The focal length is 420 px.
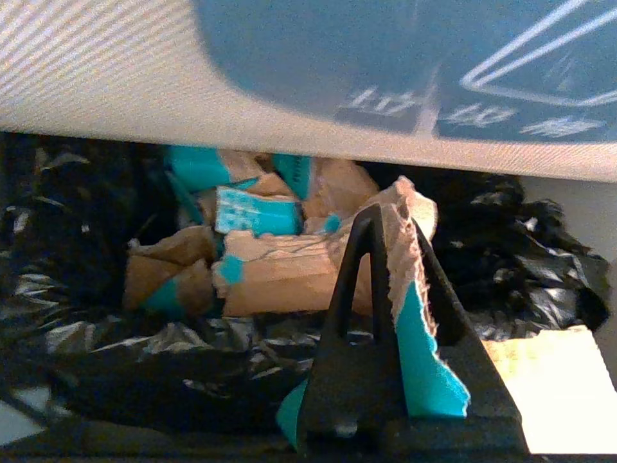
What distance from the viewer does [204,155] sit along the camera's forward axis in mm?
410

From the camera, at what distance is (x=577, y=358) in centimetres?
10.4

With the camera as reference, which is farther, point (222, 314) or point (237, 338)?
point (222, 314)

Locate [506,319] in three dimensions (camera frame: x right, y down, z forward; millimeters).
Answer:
(132, 59, 264)

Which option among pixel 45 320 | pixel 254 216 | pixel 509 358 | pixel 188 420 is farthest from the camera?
pixel 254 216

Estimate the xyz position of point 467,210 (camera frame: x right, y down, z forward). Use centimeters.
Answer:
(11.9, -1.6, 30.2)

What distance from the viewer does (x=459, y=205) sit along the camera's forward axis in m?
0.31

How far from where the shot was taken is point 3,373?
0.36 m

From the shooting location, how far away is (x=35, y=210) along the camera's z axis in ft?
0.72

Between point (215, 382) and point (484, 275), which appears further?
point (484, 275)

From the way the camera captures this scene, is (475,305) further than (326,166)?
No

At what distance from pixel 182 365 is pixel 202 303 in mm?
108

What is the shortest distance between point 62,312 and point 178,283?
5.11 inches

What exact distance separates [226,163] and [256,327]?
239mm

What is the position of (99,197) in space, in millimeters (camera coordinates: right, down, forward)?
(-122, -20, 258)

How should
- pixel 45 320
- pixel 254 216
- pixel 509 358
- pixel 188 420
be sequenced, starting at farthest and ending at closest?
pixel 254 216
pixel 188 420
pixel 45 320
pixel 509 358

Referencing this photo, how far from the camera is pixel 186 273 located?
0.33 metres

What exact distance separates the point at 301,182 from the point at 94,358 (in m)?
0.28

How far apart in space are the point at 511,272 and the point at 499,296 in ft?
0.07

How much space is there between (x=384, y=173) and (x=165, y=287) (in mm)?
240

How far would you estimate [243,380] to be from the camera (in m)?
0.21

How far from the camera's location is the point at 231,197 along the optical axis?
369 millimetres

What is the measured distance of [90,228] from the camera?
0.24 m
